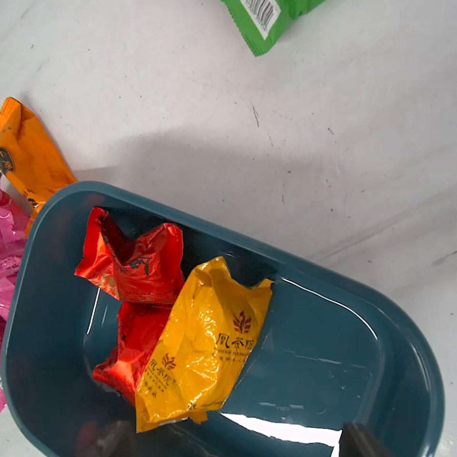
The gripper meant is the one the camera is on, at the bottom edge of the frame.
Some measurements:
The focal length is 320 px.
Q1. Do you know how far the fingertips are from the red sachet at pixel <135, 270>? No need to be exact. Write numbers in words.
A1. Thirteen centimetres

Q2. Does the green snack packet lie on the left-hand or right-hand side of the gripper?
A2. Right

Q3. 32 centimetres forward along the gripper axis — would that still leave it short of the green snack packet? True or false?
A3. False

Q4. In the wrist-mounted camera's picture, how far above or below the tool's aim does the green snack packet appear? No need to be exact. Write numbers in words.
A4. Up thirteen centimetres

